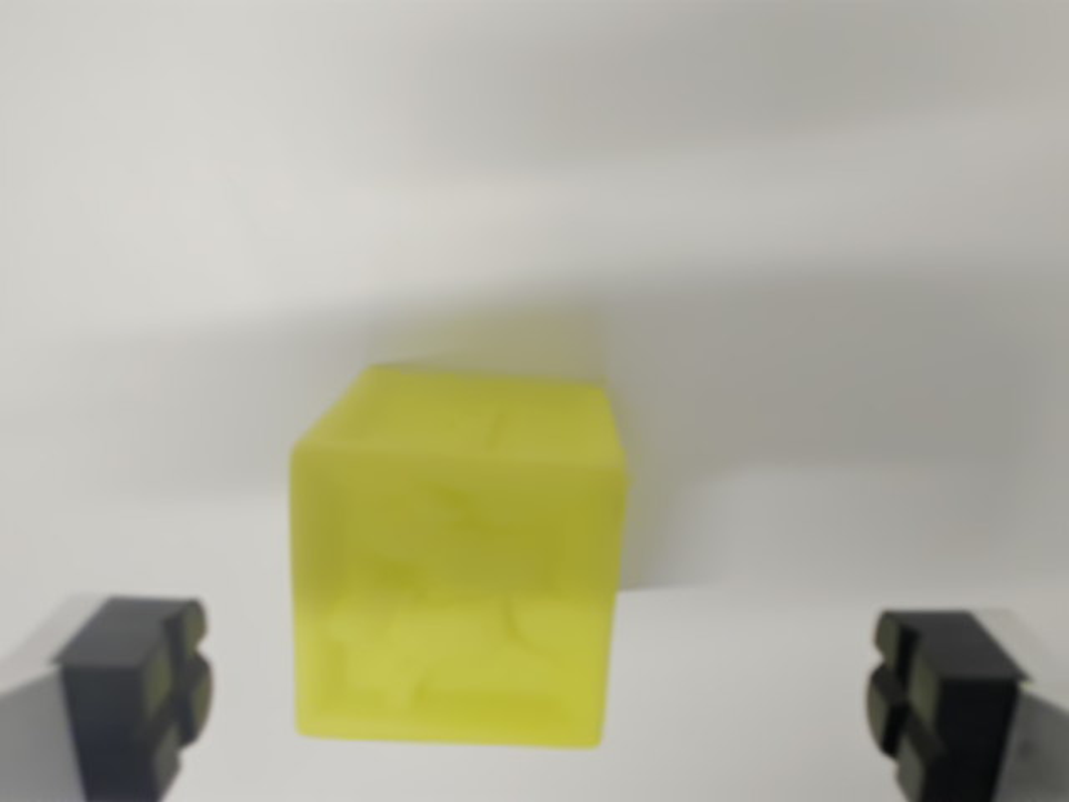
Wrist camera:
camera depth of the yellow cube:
5.5in.
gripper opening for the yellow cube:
2.1in.
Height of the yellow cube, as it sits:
2.1in.
